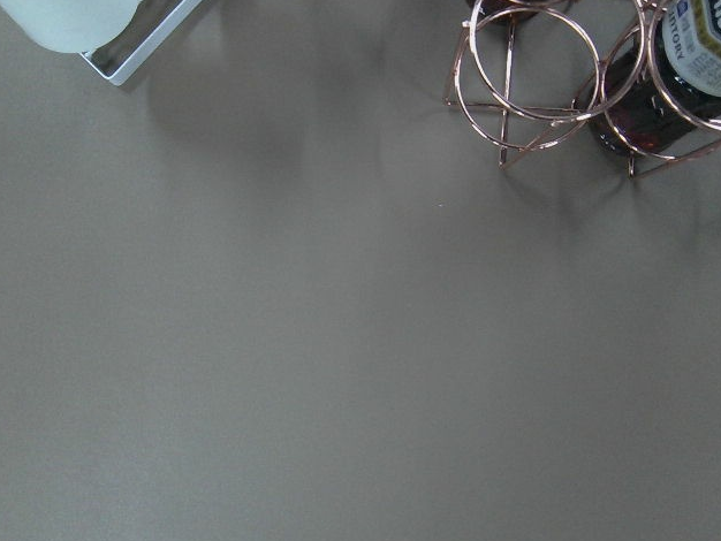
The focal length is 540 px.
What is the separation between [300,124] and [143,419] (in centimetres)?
24.0

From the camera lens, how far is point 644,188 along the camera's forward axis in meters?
0.373

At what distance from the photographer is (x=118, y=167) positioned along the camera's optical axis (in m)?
0.389

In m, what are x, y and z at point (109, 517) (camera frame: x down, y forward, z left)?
(0.178, 0.383, 0.181)

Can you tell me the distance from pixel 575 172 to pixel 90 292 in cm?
35.6

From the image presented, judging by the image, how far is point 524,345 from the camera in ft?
1.229

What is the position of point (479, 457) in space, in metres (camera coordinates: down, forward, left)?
(0.131, 0.374, -0.083)

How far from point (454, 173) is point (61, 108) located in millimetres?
290

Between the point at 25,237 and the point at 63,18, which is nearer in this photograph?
the point at 63,18

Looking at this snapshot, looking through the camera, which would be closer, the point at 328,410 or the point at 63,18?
the point at 63,18

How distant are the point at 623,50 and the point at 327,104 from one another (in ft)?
0.638

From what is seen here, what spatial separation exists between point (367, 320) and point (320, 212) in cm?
8.4

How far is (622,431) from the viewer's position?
37.1 centimetres

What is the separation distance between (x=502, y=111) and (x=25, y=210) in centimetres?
35.2

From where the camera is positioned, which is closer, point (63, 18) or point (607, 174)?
point (63, 18)

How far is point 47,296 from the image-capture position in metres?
0.389

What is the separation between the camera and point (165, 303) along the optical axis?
1.265 ft

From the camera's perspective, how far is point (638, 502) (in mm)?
369

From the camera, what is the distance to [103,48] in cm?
38.1

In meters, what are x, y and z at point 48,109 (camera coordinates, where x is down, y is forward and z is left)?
(-0.118, 0.392, 0.228)

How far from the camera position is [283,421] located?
380mm
